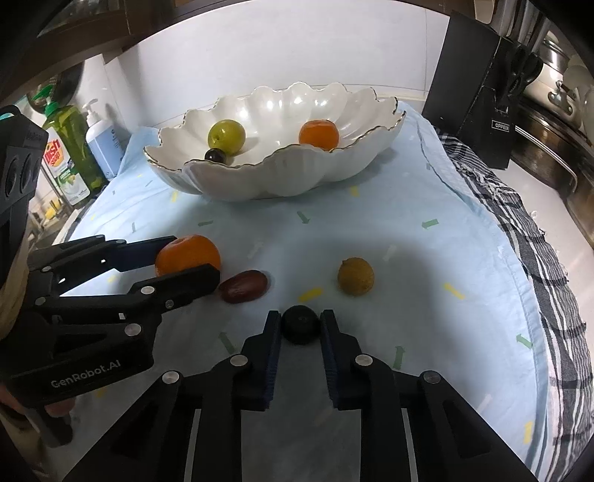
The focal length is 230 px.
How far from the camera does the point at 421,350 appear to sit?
105 mm

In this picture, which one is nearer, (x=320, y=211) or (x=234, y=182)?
(x=234, y=182)

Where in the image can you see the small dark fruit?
(300,328)

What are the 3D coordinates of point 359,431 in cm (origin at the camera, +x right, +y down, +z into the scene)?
(2.9, 8.6, 8.5)

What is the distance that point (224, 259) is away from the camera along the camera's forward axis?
16.2cm

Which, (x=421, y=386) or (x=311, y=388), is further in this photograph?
(x=311, y=388)

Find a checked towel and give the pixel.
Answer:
[520, 241]

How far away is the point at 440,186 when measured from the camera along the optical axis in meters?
0.191

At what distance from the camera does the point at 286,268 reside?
0.151m

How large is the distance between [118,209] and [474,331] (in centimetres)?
40.0

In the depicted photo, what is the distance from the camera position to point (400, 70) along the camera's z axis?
0.911 feet

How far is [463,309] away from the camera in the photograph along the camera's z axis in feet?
0.368

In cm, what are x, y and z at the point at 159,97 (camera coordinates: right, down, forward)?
(-25.7, -28.8, 28.3)

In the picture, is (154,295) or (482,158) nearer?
(154,295)

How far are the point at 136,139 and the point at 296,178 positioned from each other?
0.390 meters

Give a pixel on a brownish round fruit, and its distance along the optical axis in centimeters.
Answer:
[355,276], 12.8 centimeters

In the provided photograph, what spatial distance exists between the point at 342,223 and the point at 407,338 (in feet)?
0.313

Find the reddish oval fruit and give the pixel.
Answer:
(243, 286)

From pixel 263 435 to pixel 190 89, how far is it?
464mm

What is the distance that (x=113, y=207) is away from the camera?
0.250 m

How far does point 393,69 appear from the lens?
0.278 meters
